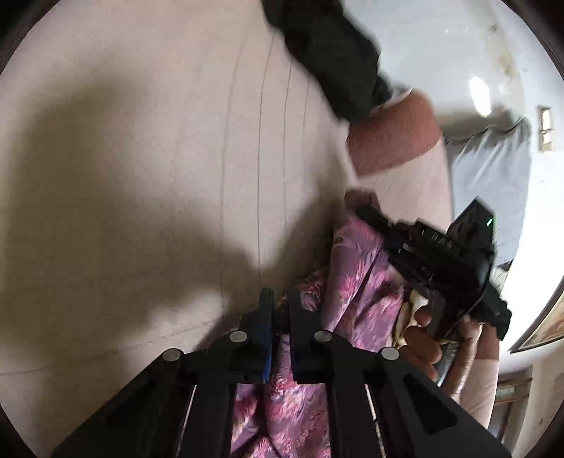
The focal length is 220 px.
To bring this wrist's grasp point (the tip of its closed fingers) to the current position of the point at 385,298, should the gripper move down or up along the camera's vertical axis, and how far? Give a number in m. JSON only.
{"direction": "down", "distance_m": 0.077}

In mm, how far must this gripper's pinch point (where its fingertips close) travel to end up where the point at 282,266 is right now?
47

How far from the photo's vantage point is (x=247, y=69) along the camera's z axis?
0.152 m

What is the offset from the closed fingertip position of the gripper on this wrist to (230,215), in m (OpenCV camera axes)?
(-0.032, -0.049, 0.008)

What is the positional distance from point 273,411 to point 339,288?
0.347ft

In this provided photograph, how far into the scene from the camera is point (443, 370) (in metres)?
0.124

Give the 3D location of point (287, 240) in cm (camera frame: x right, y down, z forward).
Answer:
(0.6, 0.3, 18.4)

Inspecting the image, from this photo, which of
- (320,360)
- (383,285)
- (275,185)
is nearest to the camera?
(320,360)

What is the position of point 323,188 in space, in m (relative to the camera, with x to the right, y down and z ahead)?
(0.050, -0.056, 0.245)

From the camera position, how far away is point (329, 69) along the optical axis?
0.205 meters

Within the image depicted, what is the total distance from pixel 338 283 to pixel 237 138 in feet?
0.439

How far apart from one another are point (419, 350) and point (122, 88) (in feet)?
0.929

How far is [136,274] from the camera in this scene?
0.288ft

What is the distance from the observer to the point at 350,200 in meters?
0.213

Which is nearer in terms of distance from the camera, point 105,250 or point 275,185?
point 105,250

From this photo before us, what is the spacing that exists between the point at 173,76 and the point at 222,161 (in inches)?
2.86

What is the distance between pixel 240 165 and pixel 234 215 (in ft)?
0.121

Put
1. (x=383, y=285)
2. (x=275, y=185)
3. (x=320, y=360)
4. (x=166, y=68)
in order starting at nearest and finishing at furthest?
(x=320, y=360), (x=166, y=68), (x=275, y=185), (x=383, y=285)

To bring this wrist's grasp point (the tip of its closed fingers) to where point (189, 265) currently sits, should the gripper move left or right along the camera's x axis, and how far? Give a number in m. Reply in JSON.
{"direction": "left", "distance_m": 0.050}

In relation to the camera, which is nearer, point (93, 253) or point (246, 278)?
point (93, 253)

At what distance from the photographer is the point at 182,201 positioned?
0.365ft

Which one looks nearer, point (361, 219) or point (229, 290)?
point (229, 290)

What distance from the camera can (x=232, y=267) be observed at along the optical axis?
136mm

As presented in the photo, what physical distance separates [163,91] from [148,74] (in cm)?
1.7

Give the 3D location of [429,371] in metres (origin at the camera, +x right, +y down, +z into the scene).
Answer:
(0.126, 0.114, 0.125)

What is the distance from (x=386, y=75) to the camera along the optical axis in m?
0.421

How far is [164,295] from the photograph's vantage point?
0.098 m
